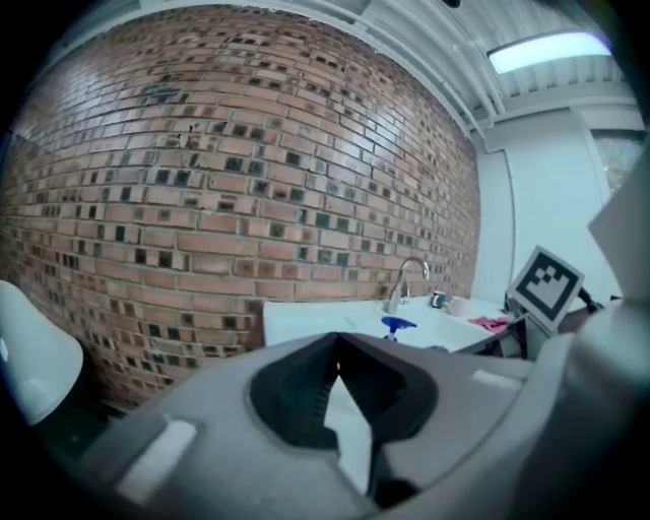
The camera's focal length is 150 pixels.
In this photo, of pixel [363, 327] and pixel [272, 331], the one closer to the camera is pixel [272, 331].
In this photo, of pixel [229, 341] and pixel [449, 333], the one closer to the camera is pixel [229, 341].
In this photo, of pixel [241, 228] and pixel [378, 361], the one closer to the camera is pixel [378, 361].
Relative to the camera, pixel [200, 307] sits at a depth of 364 millimeters.
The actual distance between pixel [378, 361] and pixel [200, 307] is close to 522 millimeters.
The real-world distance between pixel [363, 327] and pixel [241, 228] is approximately 494 millimeters.
